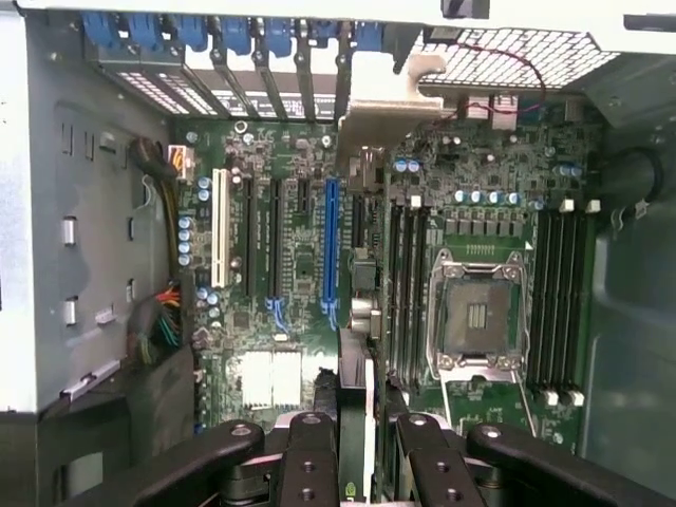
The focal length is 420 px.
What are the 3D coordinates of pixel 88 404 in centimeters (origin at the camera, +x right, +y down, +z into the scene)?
(-11.7, 6.8, 19.3)

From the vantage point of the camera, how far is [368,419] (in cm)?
12.4

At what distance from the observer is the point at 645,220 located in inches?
10.80

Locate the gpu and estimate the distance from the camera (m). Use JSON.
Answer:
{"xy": [355, 391], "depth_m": 0.127}

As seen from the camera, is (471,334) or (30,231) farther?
(471,334)

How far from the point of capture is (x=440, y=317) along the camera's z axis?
323mm

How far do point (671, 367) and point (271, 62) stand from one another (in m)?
0.29

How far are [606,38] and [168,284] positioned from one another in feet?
0.94

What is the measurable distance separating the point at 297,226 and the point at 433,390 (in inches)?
6.54

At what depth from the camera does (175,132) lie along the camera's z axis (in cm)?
30.7

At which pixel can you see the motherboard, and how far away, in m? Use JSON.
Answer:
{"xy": [286, 264], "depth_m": 0.317}

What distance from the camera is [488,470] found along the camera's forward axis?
0.310 ft

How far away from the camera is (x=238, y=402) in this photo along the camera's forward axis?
12.78 inches

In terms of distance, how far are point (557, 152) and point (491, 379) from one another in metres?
0.18

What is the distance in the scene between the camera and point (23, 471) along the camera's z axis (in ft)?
0.57

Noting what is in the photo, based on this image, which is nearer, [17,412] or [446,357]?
[17,412]

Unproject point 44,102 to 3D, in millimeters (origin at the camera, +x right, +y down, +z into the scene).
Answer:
(-124, -66, 175)

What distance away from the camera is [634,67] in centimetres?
21.8

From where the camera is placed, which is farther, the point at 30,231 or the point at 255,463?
the point at 30,231
